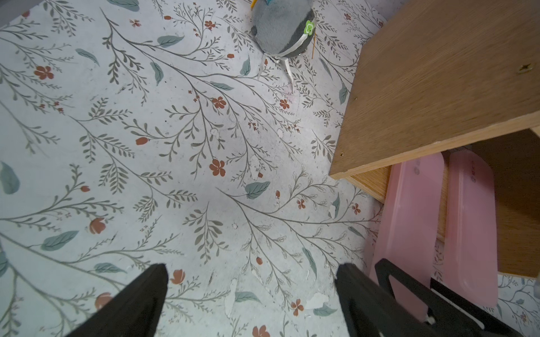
Prompt: what in-plane offset gets the end effector aligned with the grey plush toy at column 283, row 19 in the wrist cam view
Reply in plain English.
Response: Adjust 3.0cm right and 13.1cm up.

Prompt: How big is the sideways gap from the hand to the frosted pink pencil case at column 409, row 221, and which way? Reply in plain English.
Response: About 19.2cm right.

Prompt: Distance of the frosted pink pencil case at column 409, row 221 from the lens? Reply in plain English.
Response: The depth is 23.7cm.

Prompt: How far to go forward till I'm level with the grey plush toy? Reply in plain English.
Response: It's 19.4cm.

